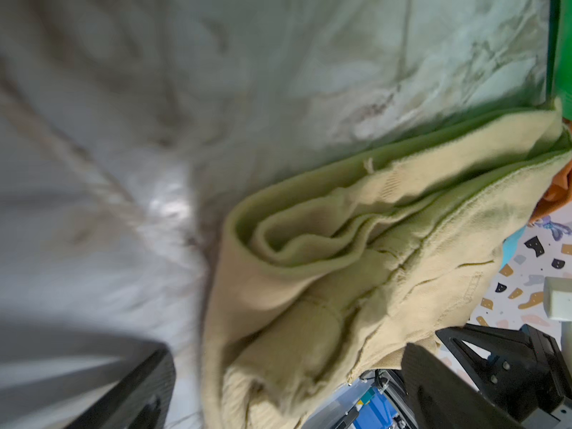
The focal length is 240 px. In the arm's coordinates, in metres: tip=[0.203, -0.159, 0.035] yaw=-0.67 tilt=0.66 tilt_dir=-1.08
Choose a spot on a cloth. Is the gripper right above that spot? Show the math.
Cloth: pixel (567, 186)
Spot straight below the gripper: (288, 355)
Error right in the image ≈ 0.430 m
Error up in the image ≈ -0.079 m (as if seen from straight overhead; perspective puts the point's pixel above the landing spot)
Image right, in the arm's axes = (cos(yaw), sin(yaw)) = (cos(-0.67), sin(-0.67)) = (0.784, -0.621)
Image up, in the arm's axes = (-sin(yaw), cos(yaw)) = (0.621, 0.784)
Move = error right × image right + error up × image up = 0.430 × (0.784, -0.621) + (-0.079) × (0.621, 0.784) = (0.288, -0.329) m
Target = tip + move = (0.203, -0.159) + (0.288, -0.329) = (0.491, -0.488) m
Distance to move = √(0.288² + (-0.329)²) = 0.437 m
Lined up (within 0.02 m)? 0.437 ≥ 0.02, so no
